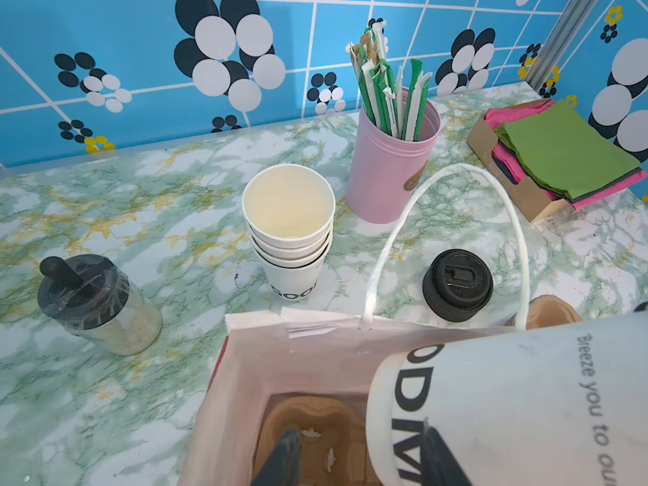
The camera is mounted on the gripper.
Horizontal move in the image needed to bring the brown cup carrier at x=312, y=441 to the lidded jar at x=97, y=303: left.
Looking at the image, the lidded jar at x=97, y=303 is positioned relative to the brown cup carrier at x=312, y=441 in this vertical direction: up.
